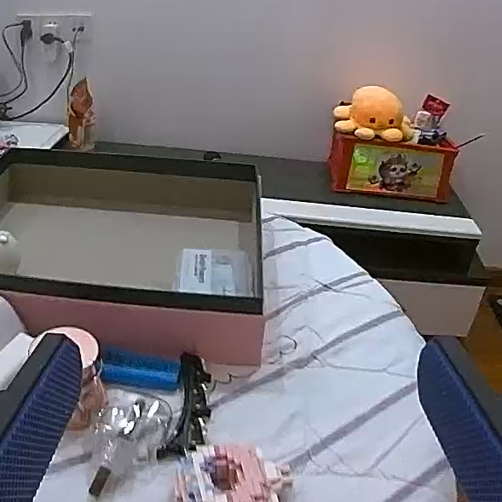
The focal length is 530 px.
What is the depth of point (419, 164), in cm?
134.1
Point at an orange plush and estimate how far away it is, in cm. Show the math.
Location: (372, 112)
Edge pixels: (334, 110), (403, 115)
Size in pixels = √((403 − 334)² + (115 − 110)²) = 69 px
Actual size ≈ 18.5 cm
Depth = focal length × actual size ÷ size in pixels = 530 × 18.5 ÷ 69 = 142.1 cm
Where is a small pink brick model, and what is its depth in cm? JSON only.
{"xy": [225, 486], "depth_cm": 25.5}
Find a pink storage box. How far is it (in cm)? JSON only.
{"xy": [102, 227], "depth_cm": 51.3}
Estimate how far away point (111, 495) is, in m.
0.26
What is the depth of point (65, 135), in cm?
148.7
